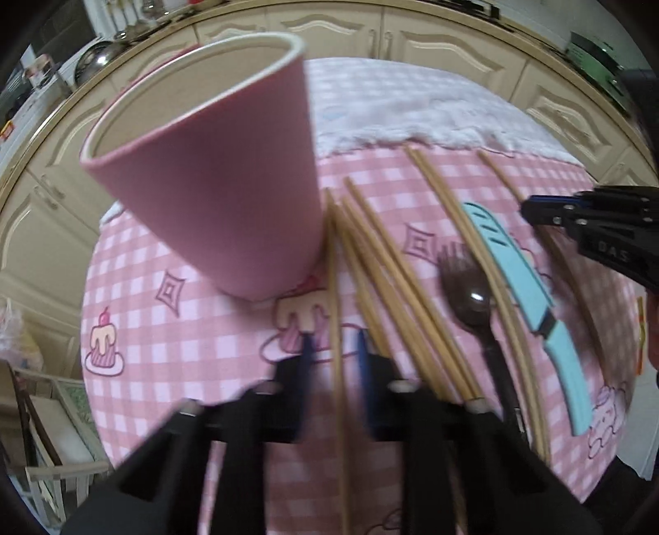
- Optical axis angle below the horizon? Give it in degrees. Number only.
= 68
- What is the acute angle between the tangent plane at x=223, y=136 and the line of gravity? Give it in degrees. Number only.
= 1
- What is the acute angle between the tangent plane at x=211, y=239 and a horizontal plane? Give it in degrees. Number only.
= 89
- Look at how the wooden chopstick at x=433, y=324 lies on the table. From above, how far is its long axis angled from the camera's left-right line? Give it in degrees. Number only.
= 64
